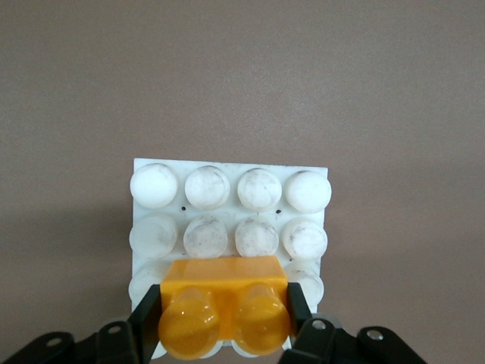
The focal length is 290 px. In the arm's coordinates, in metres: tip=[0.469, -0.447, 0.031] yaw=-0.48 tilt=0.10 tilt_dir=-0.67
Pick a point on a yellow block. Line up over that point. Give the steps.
Yellow block: at (225, 306)
Going straight down, the gripper lands at: (226, 296)
Offset right in the image: about -0.001 m
Offset up in the image: about 0.004 m
Image right, in the arm's axes = (cos(yaw), sin(yaw)) = (cos(-0.48), sin(-0.48)) = (0.887, -0.462)
Image up, in the arm's axes = (-sin(yaw), cos(yaw)) = (0.462, 0.887)
Move = offset right * image right + offset up * image up = -0.001 * (0.887, -0.462) + 0.004 * (0.462, 0.887) = (0.001, 0.004) m
Target = tip + move = (0.469, -0.447) + (0.001, 0.004) = (0.470, -0.443) m
Length of the move = sqrt(0.001^2 + 0.004^2) = 0.004 m
Already lined up (within 0.02 m)? 0.004 < 0.02, so yes
